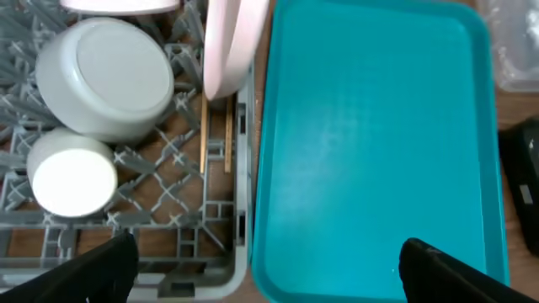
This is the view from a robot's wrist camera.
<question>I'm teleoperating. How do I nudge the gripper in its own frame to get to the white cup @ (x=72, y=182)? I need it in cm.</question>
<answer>15.7 centimeters left, 4.4 centimeters down, 11.1 centimeters forward.</answer>
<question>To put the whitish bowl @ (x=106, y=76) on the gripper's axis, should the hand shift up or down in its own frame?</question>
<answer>Up.</answer>
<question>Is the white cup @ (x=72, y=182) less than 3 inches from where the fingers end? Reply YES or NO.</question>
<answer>NO.</answer>
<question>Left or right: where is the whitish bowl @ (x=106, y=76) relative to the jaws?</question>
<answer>Left.</answer>
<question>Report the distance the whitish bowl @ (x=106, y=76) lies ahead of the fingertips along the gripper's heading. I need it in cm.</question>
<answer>About 16.6 centimeters.</answer>
